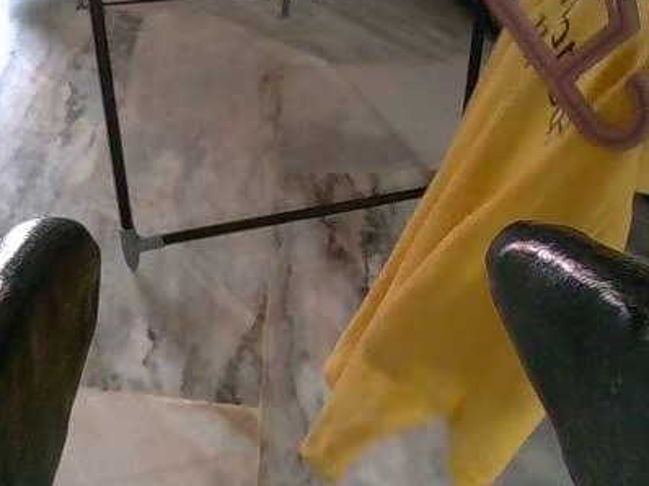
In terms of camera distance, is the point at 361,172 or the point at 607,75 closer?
the point at 607,75

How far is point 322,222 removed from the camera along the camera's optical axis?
3.355 ft

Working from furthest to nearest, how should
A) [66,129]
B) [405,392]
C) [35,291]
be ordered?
[66,129]
[405,392]
[35,291]

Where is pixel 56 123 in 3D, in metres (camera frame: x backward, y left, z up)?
(-1.045, 0.439, 0.196)

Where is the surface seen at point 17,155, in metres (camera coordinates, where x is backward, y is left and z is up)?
(-0.988, 0.478, 0.135)

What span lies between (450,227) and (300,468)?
1.638ft

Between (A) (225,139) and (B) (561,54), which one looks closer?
(B) (561,54)

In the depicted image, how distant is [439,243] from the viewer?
37.0 cm

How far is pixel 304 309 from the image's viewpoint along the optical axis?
917 millimetres

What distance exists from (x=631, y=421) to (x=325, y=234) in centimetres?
93.7

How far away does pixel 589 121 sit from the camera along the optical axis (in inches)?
11.20

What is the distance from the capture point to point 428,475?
31.71 inches

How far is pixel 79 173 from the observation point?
98.9 cm

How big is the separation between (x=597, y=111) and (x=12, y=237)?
0.859 ft

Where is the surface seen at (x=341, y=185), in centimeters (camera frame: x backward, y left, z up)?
(-108.1, -2.5, 9.4)

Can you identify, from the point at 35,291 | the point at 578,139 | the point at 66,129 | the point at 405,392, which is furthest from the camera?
the point at 66,129

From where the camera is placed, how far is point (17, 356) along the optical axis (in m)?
0.067

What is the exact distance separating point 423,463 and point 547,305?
0.772 meters

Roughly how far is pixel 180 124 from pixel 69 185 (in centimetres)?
21.8

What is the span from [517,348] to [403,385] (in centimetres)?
34.7

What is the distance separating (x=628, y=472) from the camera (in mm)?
74

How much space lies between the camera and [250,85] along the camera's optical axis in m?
1.192

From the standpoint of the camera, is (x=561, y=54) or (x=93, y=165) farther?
(x=93, y=165)
